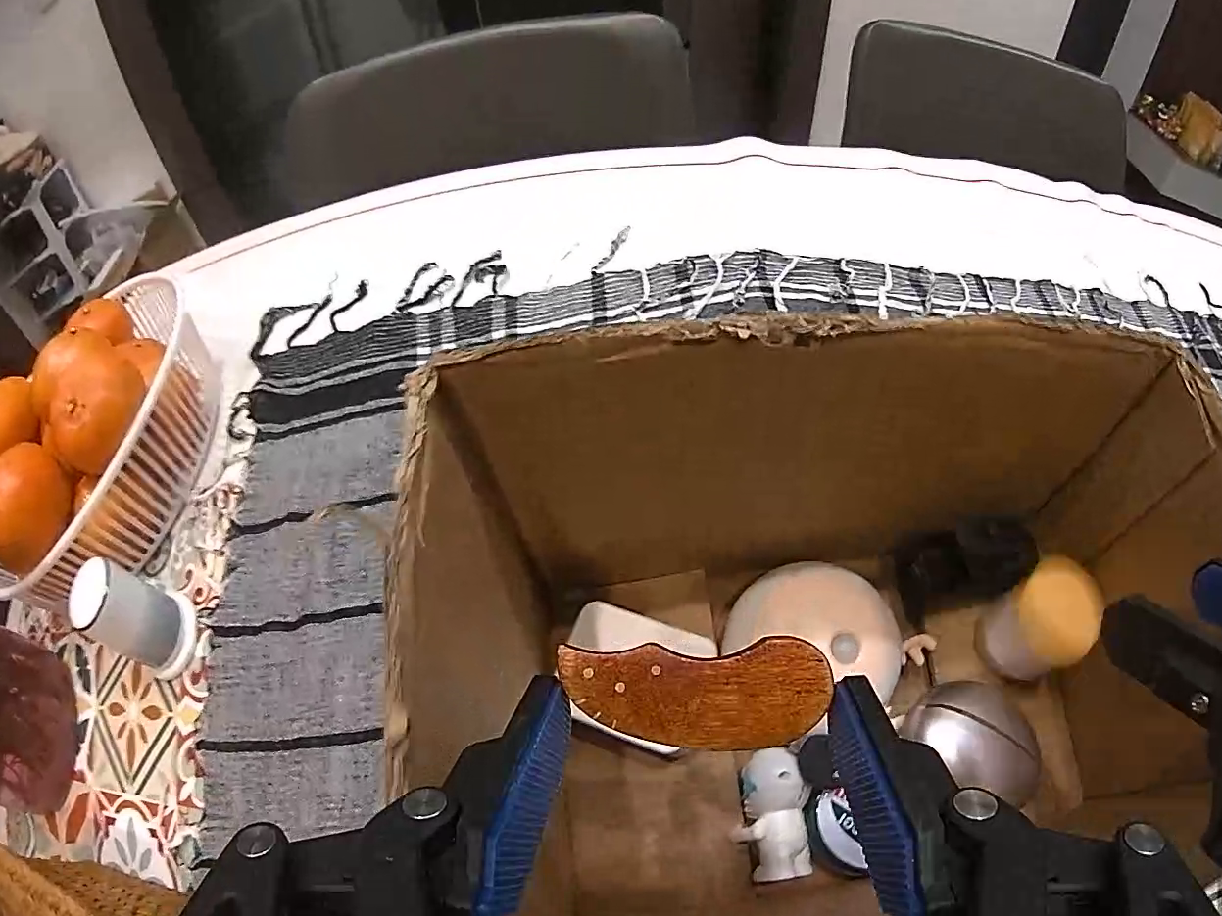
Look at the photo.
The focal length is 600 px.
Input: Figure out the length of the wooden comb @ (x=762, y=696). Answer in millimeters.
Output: Roughly 52 millimeters.
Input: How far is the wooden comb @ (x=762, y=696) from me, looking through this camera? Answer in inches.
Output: Maybe 4.6 inches.
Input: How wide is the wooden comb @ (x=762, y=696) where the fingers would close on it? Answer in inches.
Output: My estimate is 0.7 inches.
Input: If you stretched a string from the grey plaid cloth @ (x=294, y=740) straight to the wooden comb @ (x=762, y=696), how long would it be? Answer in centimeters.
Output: Straight line: 23.6 centimeters.
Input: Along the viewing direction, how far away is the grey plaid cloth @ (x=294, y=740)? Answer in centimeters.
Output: I'd say 22.3 centimeters.
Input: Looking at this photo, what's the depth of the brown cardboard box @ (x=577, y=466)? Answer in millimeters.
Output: The camera is 169 millimeters from the brown cardboard box @ (x=577, y=466).
